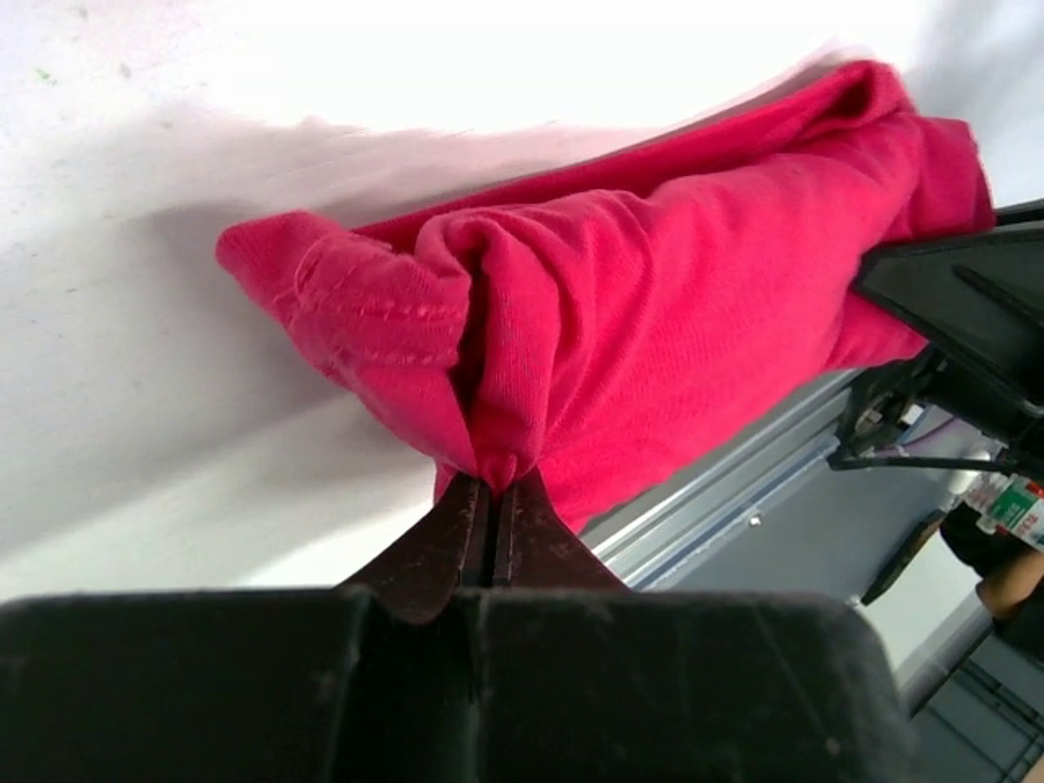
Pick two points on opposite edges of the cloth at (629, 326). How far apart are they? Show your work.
Physical size ~ 9.1 cm
Opposite edges: (586, 163), (669, 475)
Size in the image = sqrt((669 - 586)**2 + (475 - 163)**2) = 323 px
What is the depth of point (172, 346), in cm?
12.6
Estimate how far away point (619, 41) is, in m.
0.149
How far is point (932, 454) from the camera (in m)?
0.547
